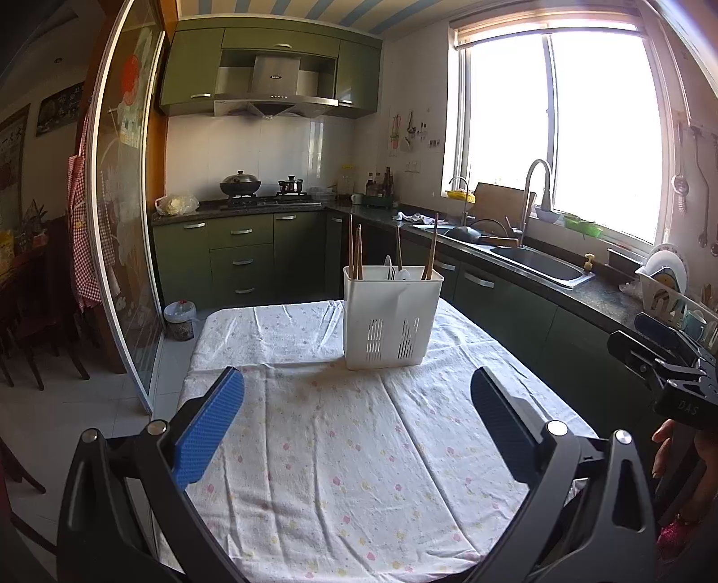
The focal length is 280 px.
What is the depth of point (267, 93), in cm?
160.2
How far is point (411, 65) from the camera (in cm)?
159.2
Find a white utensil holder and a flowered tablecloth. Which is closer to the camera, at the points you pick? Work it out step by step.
White utensil holder: pixel (391, 316), depth ≈ 40.1 cm
Flowered tablecloth: pixel (350, 470), depth ≈ 26.6 cm
Compare the depths: 26.6 < 40.1
Answer: flowered tablecloth
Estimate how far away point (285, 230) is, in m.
1.897
